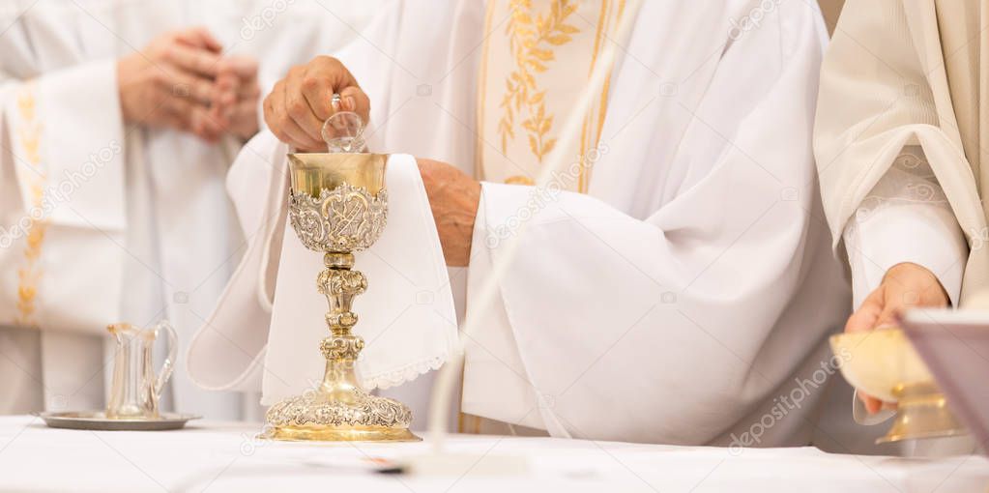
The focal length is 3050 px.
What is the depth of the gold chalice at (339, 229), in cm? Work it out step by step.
Edges: (341, 152), (339, 441)
True size ≈ 27.7 cm
Size in the image = √((341 − 339)² + (441 − 152)²) = 289 px
Depth = focal length × true size ÷ size in the image = 3050 × 27.7 ÷ 289 = 292.3 cm
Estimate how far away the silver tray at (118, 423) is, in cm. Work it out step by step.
Edges: (39, 416), (197, 418)
True size ≈ 15.9 cm
Size in the image = √((197 − 39)² + (418 − 416)²) = 158 px
Depth = focal length × true size ÷ size in the image = 3050 × 15.9 ÷ 158 = 306.9 cm
